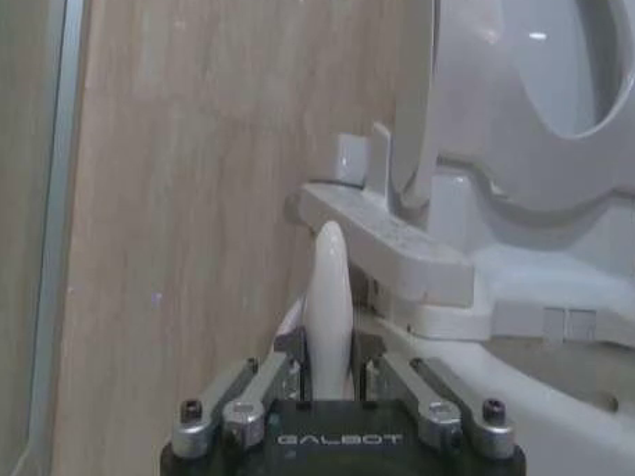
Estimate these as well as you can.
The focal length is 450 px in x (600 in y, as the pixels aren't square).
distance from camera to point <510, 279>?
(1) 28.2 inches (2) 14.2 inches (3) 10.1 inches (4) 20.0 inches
(4) 20.0 inches
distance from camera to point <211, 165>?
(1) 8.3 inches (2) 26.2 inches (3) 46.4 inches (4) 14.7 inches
(2) 26.2 inches
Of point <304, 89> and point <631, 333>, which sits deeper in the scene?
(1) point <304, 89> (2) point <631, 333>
(1) point <304, 89>
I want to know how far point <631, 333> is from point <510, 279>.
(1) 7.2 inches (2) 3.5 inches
(1) 7.2 inches
